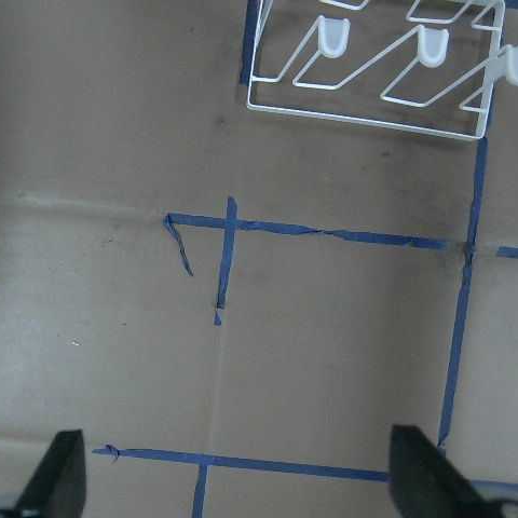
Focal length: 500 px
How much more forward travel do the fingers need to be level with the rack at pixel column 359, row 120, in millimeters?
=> about 343 mm
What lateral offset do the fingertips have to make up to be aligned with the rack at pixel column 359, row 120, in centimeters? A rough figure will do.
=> right: 14 cm
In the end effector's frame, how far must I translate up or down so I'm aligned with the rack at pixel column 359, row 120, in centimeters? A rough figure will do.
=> up: 15 cm
